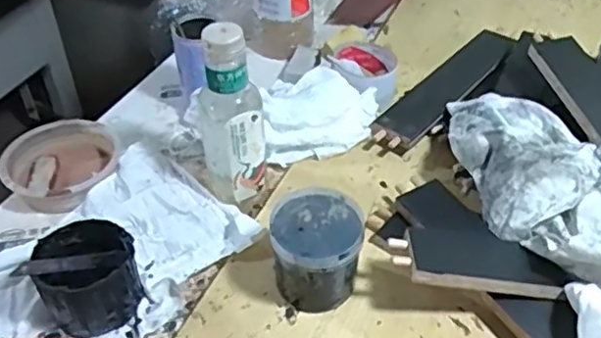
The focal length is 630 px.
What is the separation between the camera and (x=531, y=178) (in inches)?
23.80

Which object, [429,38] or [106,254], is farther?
[429,38]

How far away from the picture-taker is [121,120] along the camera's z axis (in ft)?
2.680

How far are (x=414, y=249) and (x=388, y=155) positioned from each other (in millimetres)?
221

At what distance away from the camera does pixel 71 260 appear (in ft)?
1.794

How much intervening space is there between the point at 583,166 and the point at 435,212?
14.7 centimetres

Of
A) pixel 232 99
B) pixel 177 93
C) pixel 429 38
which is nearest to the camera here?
pixel 232 99

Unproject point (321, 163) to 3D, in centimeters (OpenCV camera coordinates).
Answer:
(2.4, -0.7, 73.4)

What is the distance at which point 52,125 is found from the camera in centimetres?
72.5

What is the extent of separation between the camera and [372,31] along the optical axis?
3.271 ft

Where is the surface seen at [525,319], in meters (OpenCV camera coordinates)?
(0.197, 0.132, 0.550)

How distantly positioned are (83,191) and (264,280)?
224 millimetres

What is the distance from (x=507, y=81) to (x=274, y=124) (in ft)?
0.985

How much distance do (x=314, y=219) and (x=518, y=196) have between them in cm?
20.0

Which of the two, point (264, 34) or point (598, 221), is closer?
point (598, 221)

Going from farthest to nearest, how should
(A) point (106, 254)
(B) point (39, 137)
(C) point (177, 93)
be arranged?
1. (C) point (177, 93)
2. (B) point (39, 137)
3. (A) point (106, 254)

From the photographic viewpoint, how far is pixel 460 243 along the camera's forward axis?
58.3cm

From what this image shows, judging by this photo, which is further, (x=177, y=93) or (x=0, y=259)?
(x=177, y=93)

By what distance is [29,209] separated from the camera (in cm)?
67.6

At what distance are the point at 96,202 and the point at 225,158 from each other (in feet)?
0.489

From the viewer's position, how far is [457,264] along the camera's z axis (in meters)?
0.559

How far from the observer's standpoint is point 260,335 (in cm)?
56.8

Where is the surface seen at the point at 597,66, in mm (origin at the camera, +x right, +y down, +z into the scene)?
(354, -123, 743)
